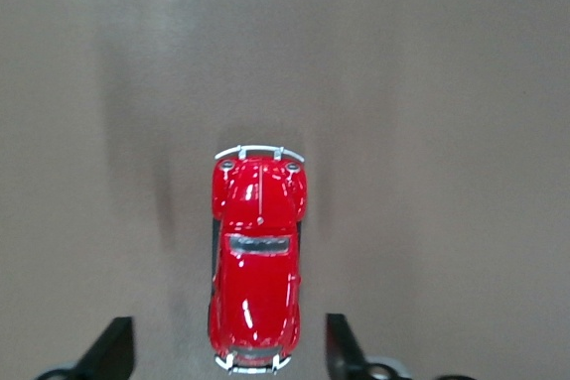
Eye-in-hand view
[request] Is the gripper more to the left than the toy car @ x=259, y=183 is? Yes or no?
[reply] Yes
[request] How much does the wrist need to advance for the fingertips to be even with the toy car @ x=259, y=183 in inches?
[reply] 0.4 inches from the fingertips.
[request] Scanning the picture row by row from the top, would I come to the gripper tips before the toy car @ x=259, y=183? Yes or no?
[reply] No.
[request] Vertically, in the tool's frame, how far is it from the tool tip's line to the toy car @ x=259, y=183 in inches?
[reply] A correction of 2.4 inches up.
